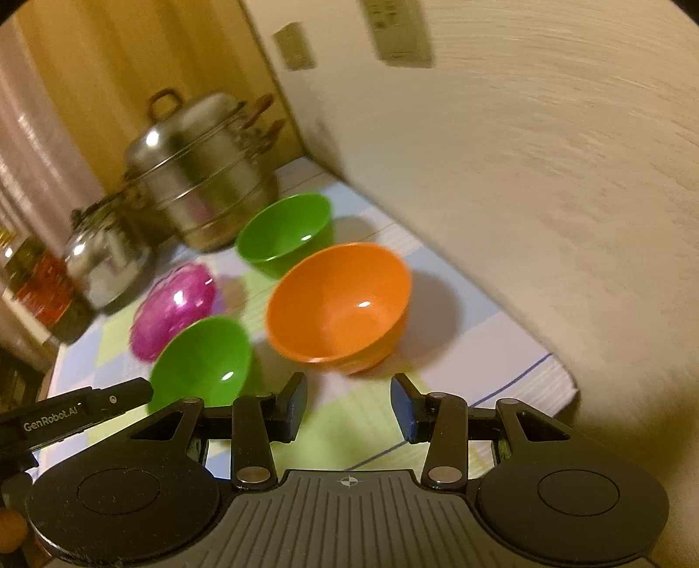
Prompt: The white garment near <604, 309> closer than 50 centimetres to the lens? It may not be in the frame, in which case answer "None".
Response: None

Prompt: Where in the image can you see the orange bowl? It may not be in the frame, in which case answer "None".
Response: <338, 310>

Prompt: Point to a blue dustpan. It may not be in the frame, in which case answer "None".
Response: None

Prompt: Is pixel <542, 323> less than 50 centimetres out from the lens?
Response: Yes

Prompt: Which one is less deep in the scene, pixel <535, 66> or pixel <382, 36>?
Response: Pixel <535, 66>

